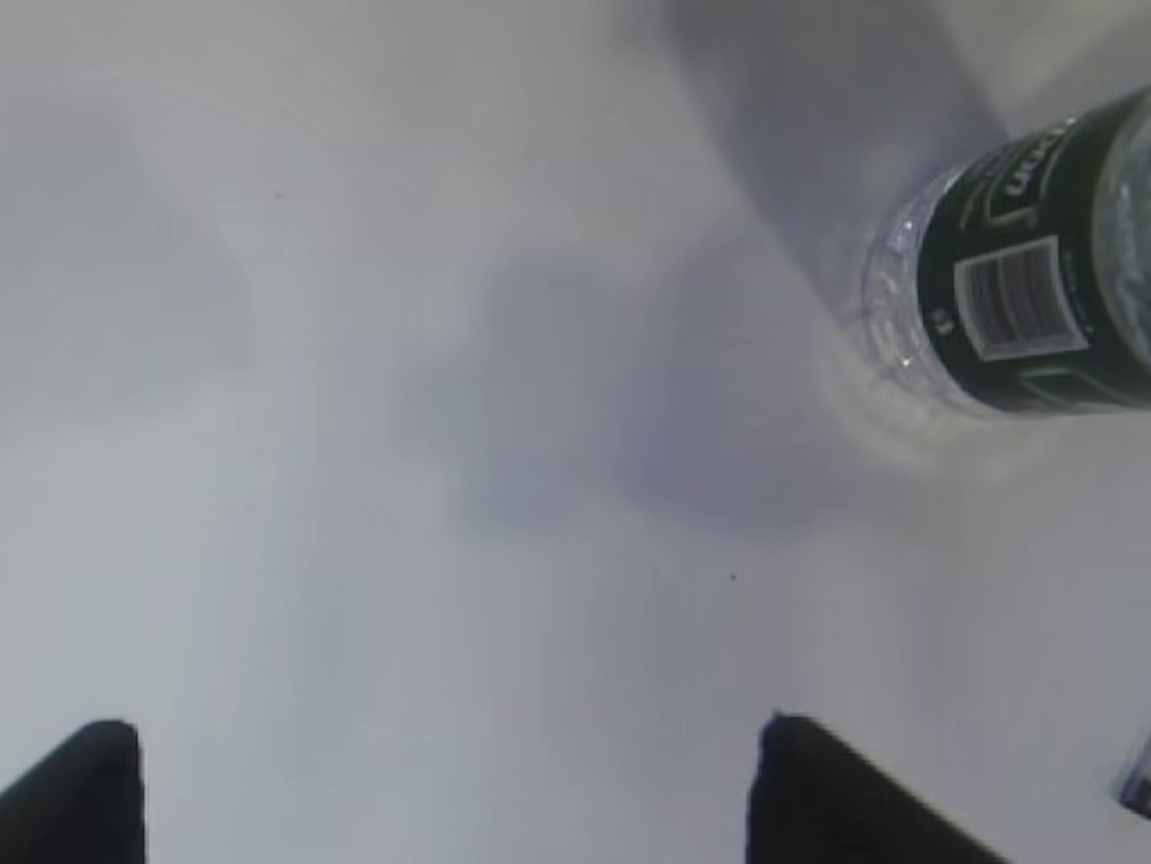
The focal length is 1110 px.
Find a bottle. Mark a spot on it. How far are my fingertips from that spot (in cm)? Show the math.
Where the fingertips would meet: at (448, 799), depth ≈ 12.0 cm
Bottle: at (1007, 295), depth ≈ 21.1 cm
Ahead = object depth − fingertip depth = 21.1 − 12.0 = 9.1 cm
Right of the fingertips ≈ 10.7 cm
Down from the fingertips ≈ -7.1 cm
Total distance = √(ahead² + right² + down²) = √(9.1² + 10.7² + (-7.1)²) = 15.7 cm
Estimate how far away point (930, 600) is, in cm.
27.2
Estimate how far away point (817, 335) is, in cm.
26.5
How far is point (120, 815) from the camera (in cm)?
11.1
